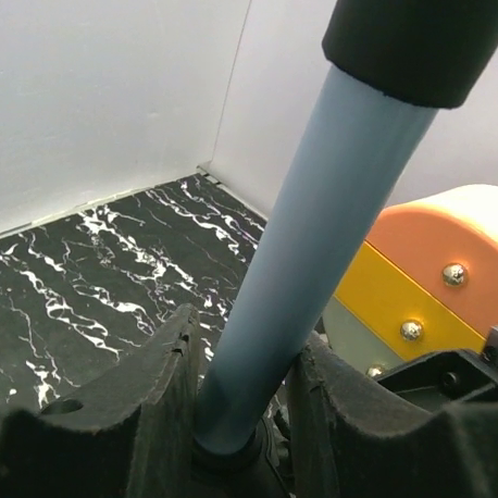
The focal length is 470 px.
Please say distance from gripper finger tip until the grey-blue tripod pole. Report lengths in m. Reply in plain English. Close to 0.100 m.
